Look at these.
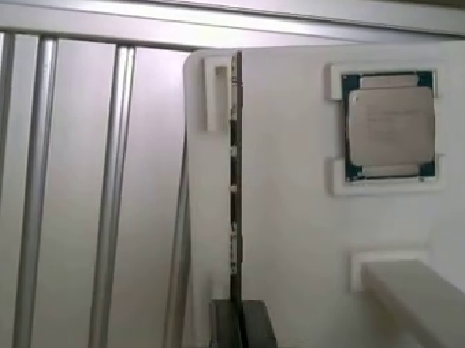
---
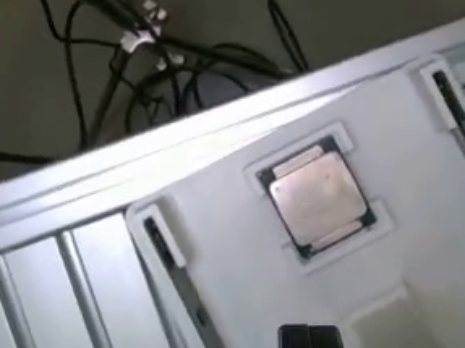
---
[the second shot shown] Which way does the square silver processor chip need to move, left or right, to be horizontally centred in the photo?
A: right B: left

B

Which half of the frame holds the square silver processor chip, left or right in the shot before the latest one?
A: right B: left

A

